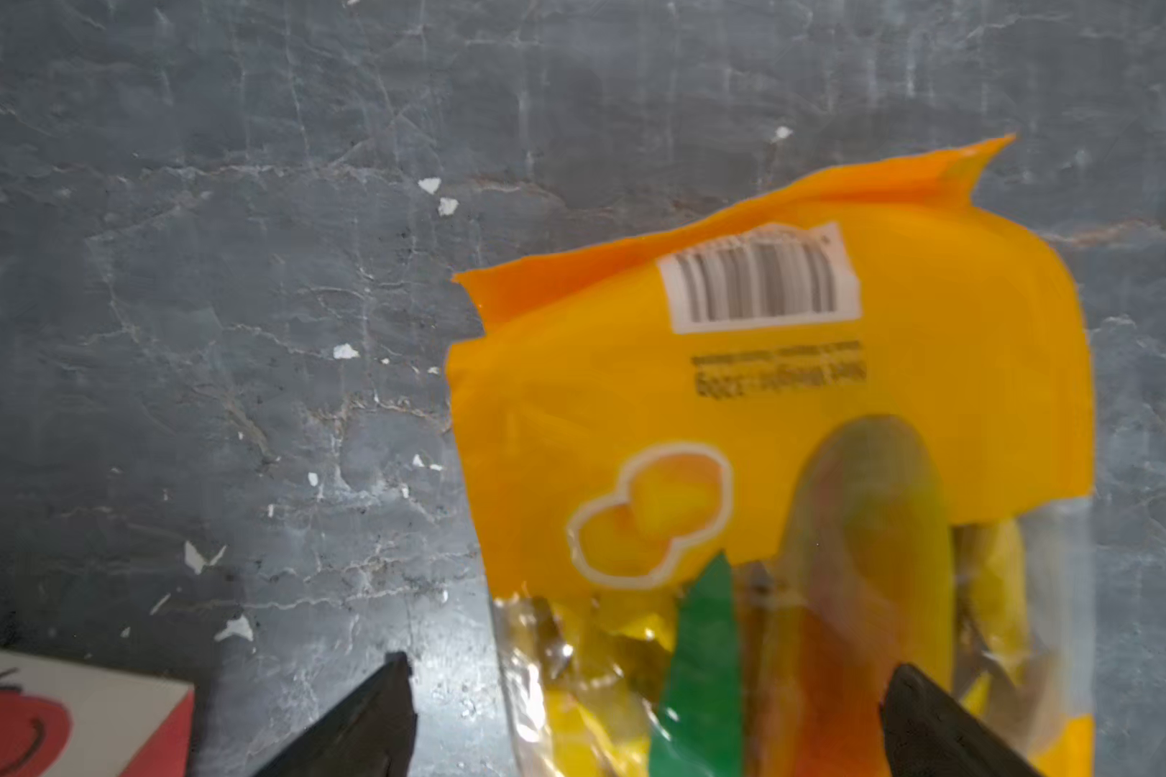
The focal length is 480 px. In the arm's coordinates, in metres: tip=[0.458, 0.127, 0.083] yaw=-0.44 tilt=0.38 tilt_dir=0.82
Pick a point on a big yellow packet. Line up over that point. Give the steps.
Big yellow packet: pixel (776, 424)
Spot straight below the gripper: (647, 682)
Gap right in the image ≈ 0.028 m
Gap up in the image ≈ 0.046 m
Image right, in the arm's axes = (cos(yaw), sin(yaw)) = (cos(-0.44), sin(-0.44)) = (0.905, -0.426)
Image up, in the arm's axes = (-sin(yaw), cos(yaw)) = (0.426, 0.905)
Move = gap right × image right + gap up × image up = 0.028 × (0.905, -0.426) + 0.046 × (0.426, 0.905) = (0.045, 0.030) m
New position = tip + move = (0.458, 0.127) + (0.045, 0.030) = (0.503, 0.157) m
Distance to move = √(0.045² + 0.030²) = 0.054 m
Lined up already (within 0.02 m)? 0.054 ≥ 0.02, so no
